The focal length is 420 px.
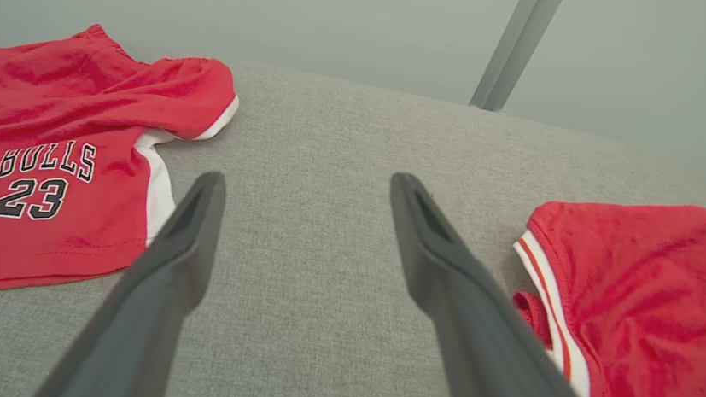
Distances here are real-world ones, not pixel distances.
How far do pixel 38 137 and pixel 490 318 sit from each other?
0.309m

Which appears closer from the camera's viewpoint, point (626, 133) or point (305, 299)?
point (305, 299)

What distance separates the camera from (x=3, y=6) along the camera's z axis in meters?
0.656

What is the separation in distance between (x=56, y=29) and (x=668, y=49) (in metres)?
1.136

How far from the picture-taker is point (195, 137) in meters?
0.299

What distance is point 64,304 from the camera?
20.0cm

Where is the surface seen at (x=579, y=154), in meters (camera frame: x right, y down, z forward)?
(0.242, -0.050, 0.481)

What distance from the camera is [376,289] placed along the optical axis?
10.28 inches

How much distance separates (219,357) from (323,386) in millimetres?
54

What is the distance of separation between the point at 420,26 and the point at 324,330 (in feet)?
2.133

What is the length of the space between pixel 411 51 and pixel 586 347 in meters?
0.637

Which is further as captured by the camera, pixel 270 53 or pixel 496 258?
pixel 270 53

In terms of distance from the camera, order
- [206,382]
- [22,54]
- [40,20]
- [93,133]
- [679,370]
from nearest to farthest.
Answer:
[206,382] → [679,370] → [93,133] → [22,54] → [40,20]

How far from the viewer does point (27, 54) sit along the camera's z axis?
305mm

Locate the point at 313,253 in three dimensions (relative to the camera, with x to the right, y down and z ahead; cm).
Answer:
(-2.5, 3.5, 26.5)

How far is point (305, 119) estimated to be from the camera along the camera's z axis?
0.379m

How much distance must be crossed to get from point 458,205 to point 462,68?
53.8cm

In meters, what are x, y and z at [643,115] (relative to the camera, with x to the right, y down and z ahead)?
(0.573, -0.167, 0.888)

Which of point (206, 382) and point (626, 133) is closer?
point (206, 382)

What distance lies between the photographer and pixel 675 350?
9.58 inches

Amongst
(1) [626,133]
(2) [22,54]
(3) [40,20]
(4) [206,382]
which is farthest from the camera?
(1) [626,133]

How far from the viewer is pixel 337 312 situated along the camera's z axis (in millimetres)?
243

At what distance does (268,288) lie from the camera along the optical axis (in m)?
0.240
